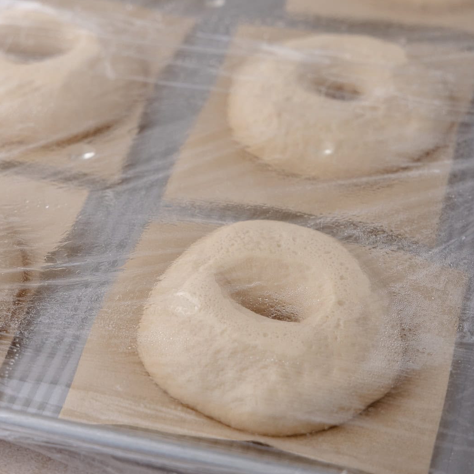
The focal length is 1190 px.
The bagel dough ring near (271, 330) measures 9 centimetres across.
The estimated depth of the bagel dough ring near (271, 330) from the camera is 43 centimetres.
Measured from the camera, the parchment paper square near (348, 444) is 42 centimetres away.
